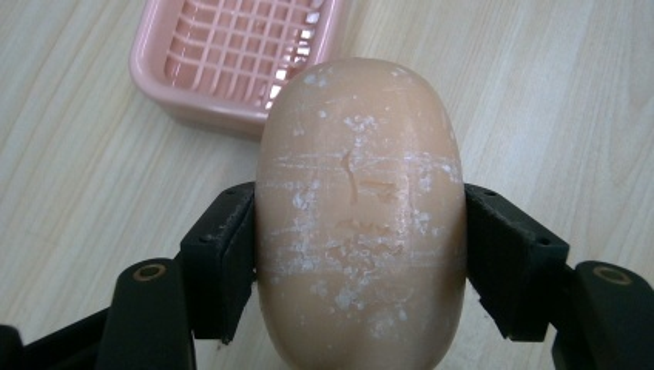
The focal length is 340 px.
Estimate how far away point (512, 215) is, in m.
0.077
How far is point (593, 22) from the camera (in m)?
0.180
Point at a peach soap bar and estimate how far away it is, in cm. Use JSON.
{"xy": [360, 201], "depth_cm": 7.4}
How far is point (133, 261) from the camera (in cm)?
16.5
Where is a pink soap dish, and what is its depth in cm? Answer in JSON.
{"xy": [221, 50], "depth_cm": 16.6}
